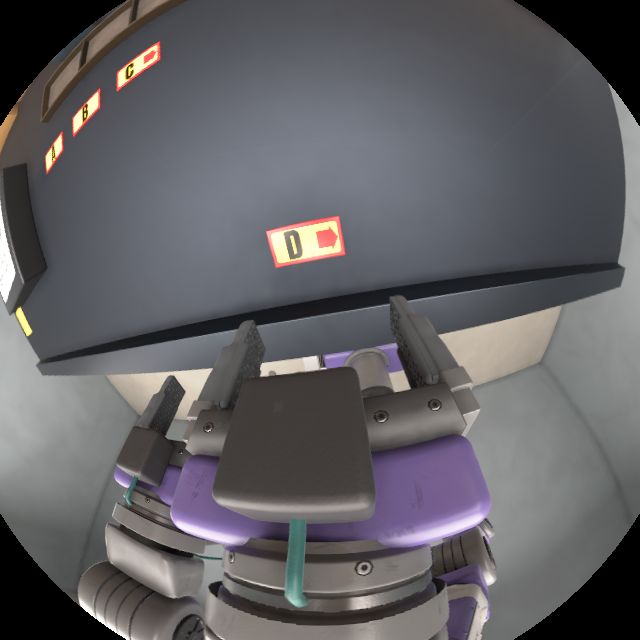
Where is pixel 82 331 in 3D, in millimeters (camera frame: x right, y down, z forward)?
(-677, 33, 384)

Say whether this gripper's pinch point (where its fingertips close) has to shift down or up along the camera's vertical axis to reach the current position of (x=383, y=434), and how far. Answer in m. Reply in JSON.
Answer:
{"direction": "down", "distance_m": 0.030}

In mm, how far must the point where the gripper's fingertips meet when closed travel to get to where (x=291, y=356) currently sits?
193

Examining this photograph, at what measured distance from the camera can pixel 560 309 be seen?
1.184 m

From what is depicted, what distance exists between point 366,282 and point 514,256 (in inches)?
11.53

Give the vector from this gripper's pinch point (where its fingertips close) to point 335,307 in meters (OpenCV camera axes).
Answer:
(0.019, -0.021, 0.151)

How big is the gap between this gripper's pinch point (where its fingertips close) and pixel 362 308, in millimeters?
148

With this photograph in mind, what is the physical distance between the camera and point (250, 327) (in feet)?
0.484

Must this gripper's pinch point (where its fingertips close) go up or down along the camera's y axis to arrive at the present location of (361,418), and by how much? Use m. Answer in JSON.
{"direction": "down", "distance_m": 0.017}

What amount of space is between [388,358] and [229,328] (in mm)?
734

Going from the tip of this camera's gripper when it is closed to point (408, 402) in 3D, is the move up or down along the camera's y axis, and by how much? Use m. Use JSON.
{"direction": "down", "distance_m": 0.023}

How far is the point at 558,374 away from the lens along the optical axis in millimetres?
1225

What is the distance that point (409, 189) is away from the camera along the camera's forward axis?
253 mm

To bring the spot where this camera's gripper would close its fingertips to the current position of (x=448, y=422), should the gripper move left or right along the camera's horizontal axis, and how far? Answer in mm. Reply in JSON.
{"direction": "right", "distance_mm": 36}

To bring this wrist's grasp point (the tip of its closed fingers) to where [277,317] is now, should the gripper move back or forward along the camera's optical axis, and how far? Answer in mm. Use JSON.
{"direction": "forward", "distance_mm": 159}

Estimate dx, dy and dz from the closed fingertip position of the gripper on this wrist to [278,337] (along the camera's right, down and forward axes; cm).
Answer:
(-6.2, 2.2, 16.1)

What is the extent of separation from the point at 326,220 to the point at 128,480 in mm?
342

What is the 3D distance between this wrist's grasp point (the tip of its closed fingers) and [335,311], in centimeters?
14.4

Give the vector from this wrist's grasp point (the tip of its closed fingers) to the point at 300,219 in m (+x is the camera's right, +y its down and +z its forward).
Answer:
(-0.028, -0.137, 0.121)

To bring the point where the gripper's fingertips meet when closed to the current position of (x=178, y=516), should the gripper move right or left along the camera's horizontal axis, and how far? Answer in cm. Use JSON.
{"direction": "left", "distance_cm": 4.4}
